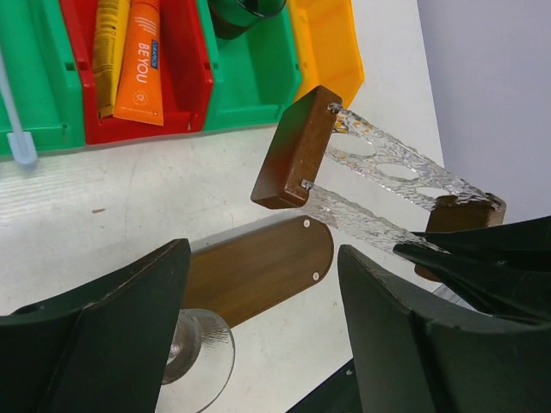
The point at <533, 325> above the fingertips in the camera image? Nope
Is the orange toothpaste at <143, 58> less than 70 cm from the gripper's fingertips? Yep
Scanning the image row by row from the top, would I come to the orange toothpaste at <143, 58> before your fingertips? Yep
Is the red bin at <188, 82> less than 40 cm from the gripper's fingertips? Yep
